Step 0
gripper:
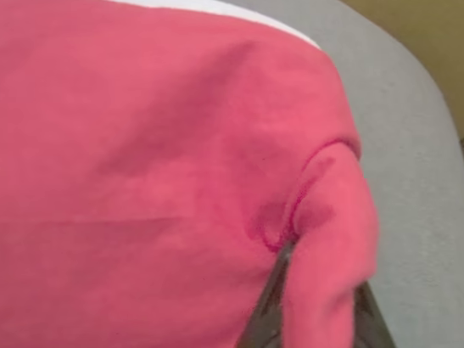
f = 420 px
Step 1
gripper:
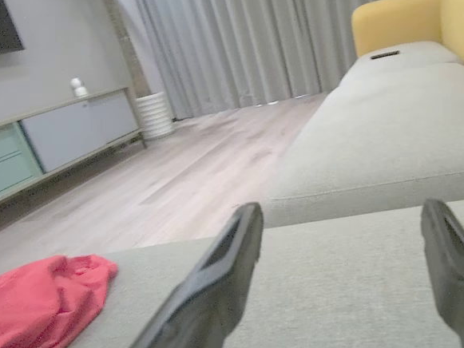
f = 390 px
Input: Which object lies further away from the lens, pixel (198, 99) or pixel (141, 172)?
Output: pixel (198, 99)
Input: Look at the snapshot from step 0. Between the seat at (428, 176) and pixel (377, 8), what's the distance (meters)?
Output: 0.189
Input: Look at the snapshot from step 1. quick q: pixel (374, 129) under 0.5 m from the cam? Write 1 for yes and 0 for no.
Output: 0
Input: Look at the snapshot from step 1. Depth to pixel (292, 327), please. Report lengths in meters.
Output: 0.285
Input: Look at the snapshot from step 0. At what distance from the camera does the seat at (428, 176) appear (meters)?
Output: 0.279
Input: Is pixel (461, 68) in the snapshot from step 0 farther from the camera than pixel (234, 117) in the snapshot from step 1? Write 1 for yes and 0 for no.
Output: 0
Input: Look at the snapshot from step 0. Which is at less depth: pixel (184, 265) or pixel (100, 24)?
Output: pixel (184, 265)
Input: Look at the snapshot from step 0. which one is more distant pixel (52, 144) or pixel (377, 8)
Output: pixel (377, 8)
